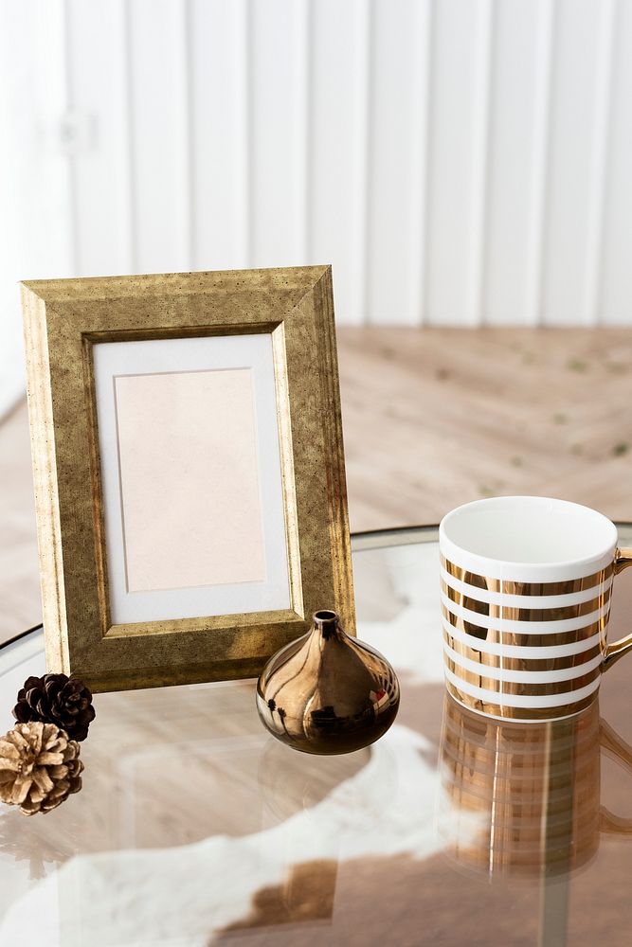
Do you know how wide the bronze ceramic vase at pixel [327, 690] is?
69 millimeters
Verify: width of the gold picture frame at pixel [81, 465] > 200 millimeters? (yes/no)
no
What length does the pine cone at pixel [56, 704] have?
40 millimeters
